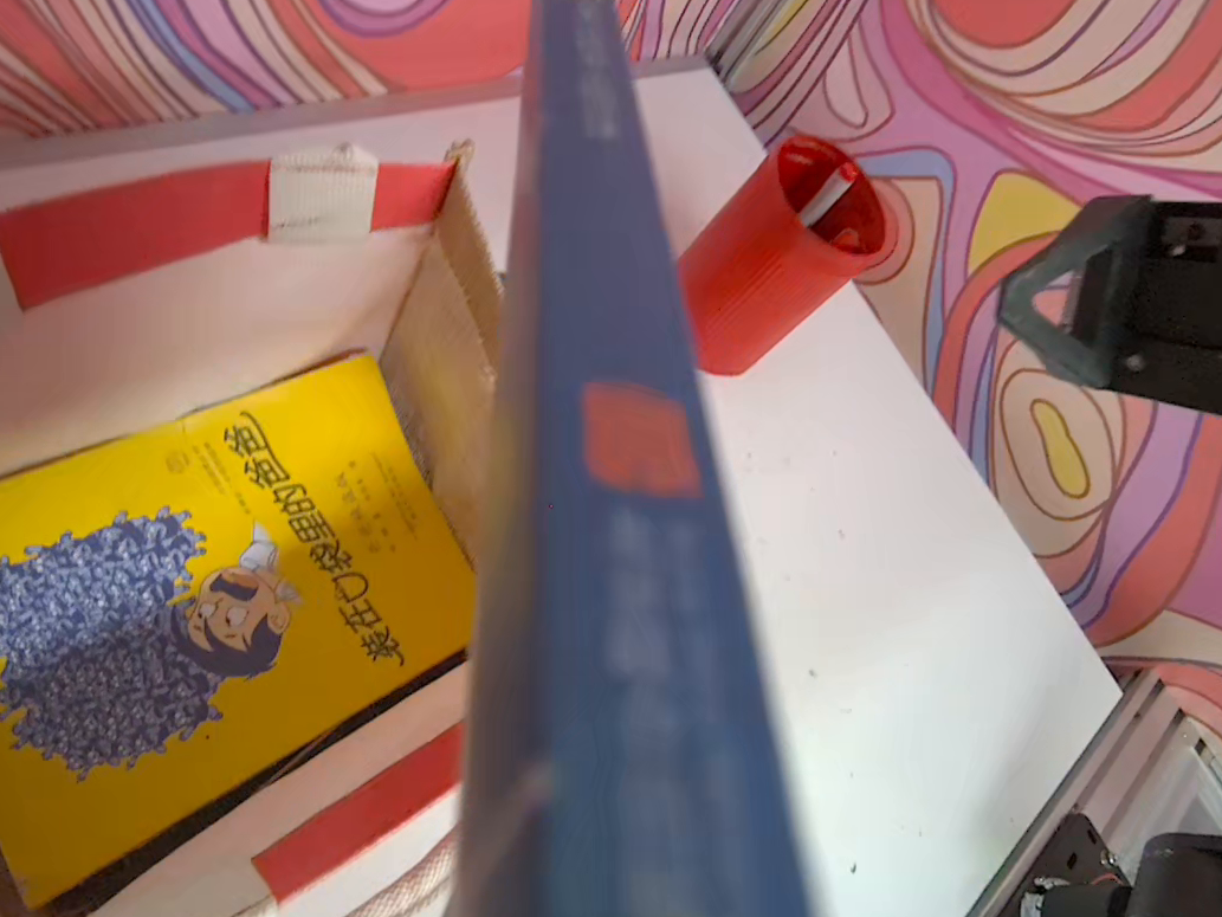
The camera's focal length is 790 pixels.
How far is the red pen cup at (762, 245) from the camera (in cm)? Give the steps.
Real size ≈ 9.8 cm
Opposite edges: (727, 204), (815, 308)
Size in pixels = √((815 - 727)² + (308 - 204)²) = 136 px
Depth = focal length × real size / size in pixels = 790 × 9.8 / 136 = 56.9 cm
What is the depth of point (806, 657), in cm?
59.3
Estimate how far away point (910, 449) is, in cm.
73.5
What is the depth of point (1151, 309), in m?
0.297
